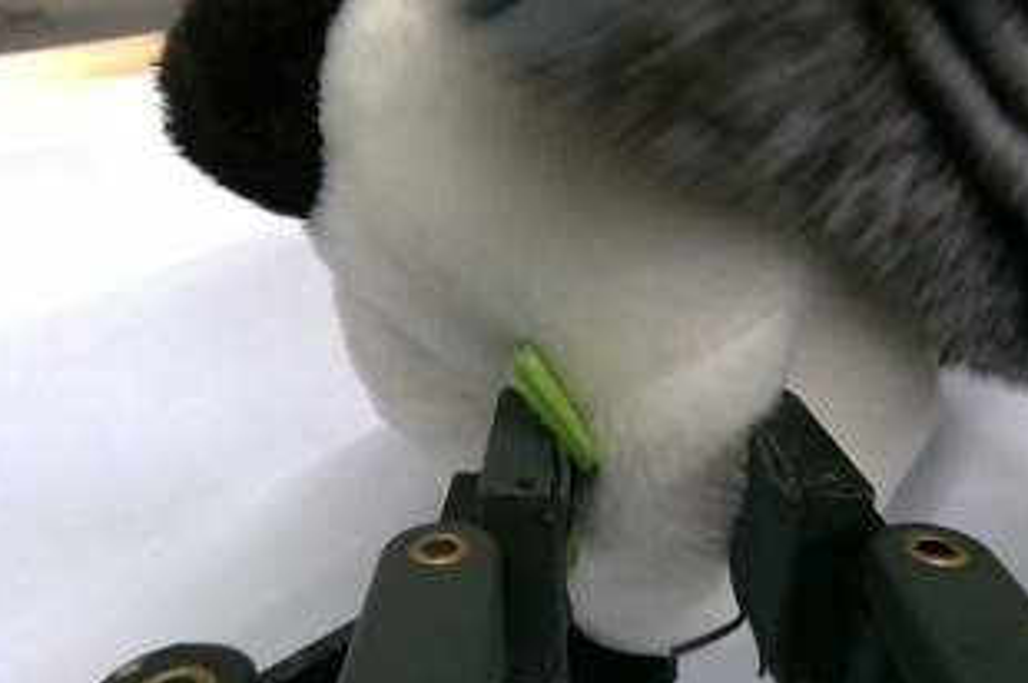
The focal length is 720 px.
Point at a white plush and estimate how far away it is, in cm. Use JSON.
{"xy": [505, 240], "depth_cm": 10.8}
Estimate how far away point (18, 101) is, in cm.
26.4
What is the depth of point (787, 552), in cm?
7.7
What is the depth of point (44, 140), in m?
0.25
